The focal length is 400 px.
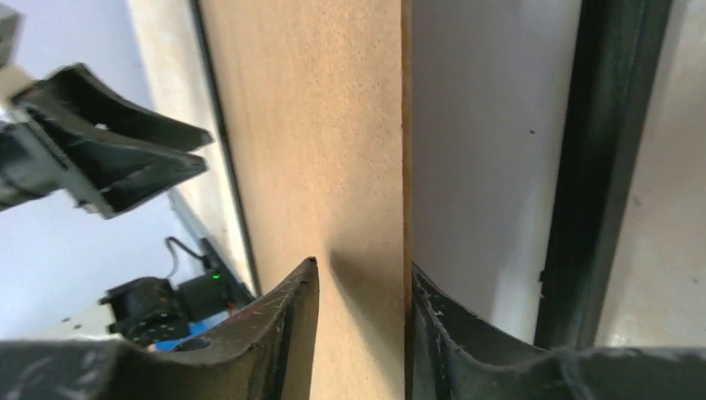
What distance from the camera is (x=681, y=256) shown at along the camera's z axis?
10.6 centimetres

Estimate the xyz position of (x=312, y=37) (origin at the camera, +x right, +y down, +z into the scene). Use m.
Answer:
(-0.014, -0.054, 0.136)

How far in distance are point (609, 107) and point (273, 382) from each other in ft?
0.367

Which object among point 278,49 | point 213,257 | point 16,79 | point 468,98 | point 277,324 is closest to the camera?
point 277,324

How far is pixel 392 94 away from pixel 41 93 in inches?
11.81

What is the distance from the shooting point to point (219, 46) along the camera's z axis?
323mm

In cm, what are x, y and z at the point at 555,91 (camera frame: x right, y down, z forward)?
(6.2, -3.3, 12.1)

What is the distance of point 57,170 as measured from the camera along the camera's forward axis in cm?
29.9

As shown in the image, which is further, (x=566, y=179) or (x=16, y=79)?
(x=16, y=79)

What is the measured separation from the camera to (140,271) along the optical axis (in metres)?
0.851

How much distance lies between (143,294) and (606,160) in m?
0.552

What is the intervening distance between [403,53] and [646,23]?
6.3 centimetres

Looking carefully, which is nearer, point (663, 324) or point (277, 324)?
point (277, 324)

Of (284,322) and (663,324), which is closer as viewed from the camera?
(284,322)

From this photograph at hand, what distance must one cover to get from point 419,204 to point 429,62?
0.065 meters

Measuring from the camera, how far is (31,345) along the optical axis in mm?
34

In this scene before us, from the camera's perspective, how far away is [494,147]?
14.6 cm

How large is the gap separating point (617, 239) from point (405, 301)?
0.069 m

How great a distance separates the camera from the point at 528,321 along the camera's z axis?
0.157 m

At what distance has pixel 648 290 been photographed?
0.116 metres

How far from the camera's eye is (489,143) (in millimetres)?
148

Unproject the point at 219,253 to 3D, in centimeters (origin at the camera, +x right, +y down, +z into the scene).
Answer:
(-20.2, 8.1, 61.3)

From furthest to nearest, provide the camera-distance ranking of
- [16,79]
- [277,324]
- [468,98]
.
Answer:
[16,79] → [468,98] → [277,324]
